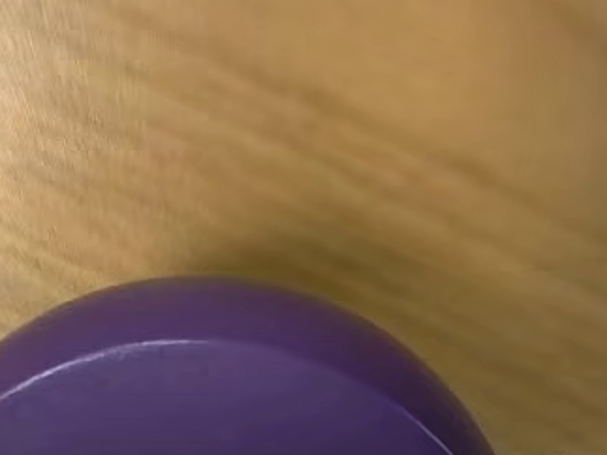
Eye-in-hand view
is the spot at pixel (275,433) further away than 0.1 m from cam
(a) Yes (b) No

(b)

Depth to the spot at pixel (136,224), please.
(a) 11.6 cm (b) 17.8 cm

(a)

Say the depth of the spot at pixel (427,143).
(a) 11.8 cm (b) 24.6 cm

(a)

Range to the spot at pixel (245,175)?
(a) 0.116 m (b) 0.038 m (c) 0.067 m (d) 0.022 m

(a)

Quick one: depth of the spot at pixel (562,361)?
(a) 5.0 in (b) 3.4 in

(a)

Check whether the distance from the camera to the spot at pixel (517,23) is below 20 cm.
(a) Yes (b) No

(a)

